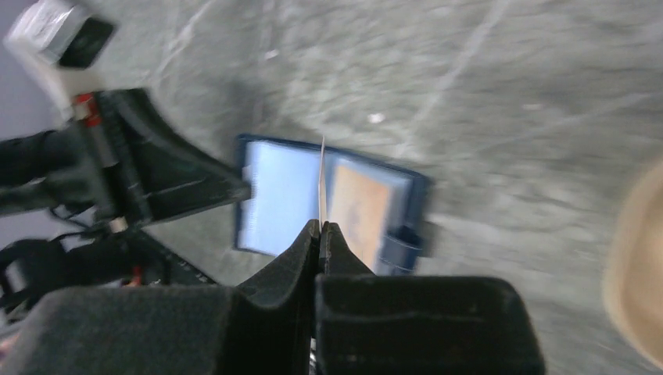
> distance the point at (x=222, y=310) and the point at (x=596, y=89)
In mm, please.
Looks like 209mm.
> The point at (x=454, y=205) is how far from the camera (mm)?
223mm, roughly.
> How far away does the point at (x=65, y=287) sit from the point where this was shot (mm)?
Its depth is about 395mm.
